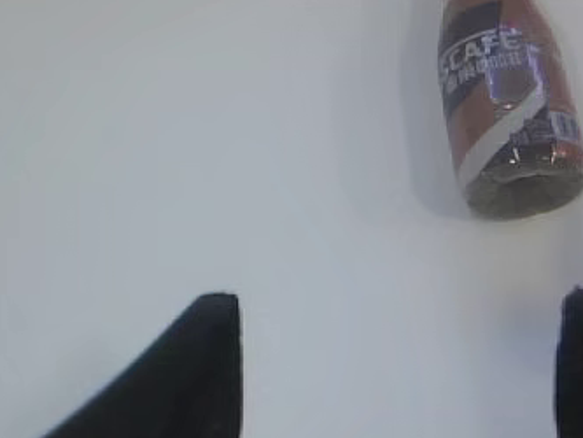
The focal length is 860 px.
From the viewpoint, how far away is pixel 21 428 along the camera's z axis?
1.274 ft

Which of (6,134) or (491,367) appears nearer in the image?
(491,367)

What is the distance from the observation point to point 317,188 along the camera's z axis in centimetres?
41.1

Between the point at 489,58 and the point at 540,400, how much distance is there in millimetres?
145

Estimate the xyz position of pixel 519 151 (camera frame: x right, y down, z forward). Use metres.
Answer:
(0.093, -0.027, 0.343)

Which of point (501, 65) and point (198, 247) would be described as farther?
point (198, 247)

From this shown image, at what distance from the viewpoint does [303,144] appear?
0.420m

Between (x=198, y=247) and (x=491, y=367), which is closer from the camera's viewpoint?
(x=491, y=367)

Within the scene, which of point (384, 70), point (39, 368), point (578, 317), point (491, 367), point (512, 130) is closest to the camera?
point (578, 317)

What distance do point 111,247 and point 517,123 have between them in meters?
0.194

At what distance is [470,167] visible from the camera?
0.355 meters

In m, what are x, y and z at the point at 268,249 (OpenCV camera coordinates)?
(-0.010, 0.014, 0.403)

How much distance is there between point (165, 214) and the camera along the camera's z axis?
16.37 inches

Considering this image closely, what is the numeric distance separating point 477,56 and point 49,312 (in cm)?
22.1

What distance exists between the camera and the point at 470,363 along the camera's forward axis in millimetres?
372

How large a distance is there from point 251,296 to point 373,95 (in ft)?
0.382

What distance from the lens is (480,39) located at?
367 mm

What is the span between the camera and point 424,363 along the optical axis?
1.228 feet

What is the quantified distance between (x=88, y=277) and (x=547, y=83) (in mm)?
223

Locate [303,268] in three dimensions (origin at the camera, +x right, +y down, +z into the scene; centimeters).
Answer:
(0.6, 2.2, 39.7)

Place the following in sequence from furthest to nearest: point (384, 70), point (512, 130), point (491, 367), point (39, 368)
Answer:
point (384, 70) → point (39, 368) → point (491, 367) → point (512, 130)

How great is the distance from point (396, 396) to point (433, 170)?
0.347 feet

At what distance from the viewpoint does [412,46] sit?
0.434m
